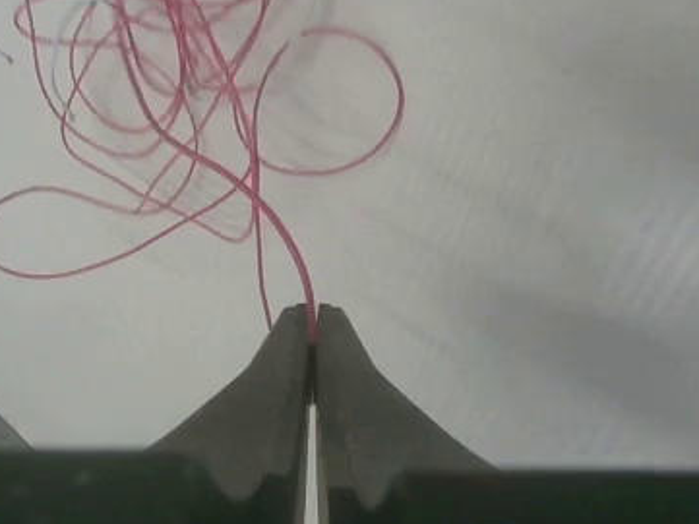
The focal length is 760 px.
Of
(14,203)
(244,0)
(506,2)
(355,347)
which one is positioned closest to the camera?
(355,347)

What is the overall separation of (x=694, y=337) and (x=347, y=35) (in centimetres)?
14.2

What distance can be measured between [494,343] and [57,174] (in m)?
0.208

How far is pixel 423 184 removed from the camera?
237 mm

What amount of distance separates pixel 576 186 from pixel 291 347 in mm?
123

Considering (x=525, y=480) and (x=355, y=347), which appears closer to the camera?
(x=525, y=480)

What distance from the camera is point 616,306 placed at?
0.207 metres

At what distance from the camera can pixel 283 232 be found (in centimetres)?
26.3

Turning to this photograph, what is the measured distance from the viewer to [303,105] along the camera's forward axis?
26.1 cm

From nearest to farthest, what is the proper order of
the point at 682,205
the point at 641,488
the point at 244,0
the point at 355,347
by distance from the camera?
the point at 641,488 < the point at 355,347 < the point at 682,205 < the point at 244,0

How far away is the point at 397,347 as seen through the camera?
0.786ft

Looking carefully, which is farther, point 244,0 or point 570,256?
point 244,0

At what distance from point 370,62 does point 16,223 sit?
19.1cm

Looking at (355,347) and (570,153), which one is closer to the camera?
(355,347)

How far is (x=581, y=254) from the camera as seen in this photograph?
8.35 inches

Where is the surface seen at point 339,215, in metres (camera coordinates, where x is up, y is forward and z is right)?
(0.016, 0.252, -0.003)

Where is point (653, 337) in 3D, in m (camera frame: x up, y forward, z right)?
(-0.020, 0.202, 0.080)

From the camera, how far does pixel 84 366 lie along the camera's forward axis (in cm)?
31.3

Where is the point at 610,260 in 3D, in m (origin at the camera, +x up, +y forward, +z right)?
(0.001, 0.208, 0.071)

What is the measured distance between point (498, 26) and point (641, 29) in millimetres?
41

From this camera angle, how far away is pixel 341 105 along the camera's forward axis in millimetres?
253

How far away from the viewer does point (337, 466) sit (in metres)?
0.078

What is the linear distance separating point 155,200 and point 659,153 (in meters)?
0.183
